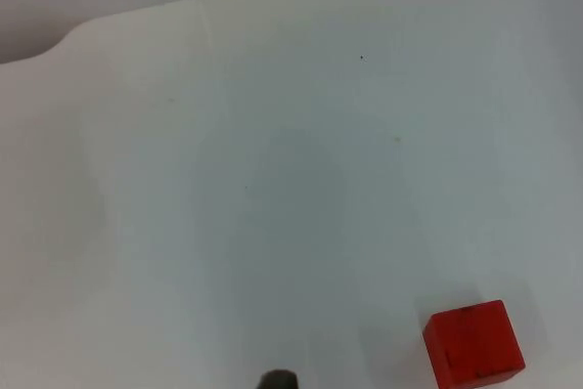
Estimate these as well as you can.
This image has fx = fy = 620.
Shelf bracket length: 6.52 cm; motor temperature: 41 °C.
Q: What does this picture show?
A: A red block sits near the lower right of a mostly bare, pale surface, with a small dark object partly visible at the bottom edge.
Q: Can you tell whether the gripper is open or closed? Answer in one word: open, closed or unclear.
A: Unclear
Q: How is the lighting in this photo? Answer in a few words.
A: Fairly dim, with soft shadows.
Q: Can you estimate how wide the red block at [473, 346] actually is, in centimetres?
A: I'd estimate 6.3 cm.
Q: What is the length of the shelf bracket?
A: The shelf bracket is 6.52 cm long.
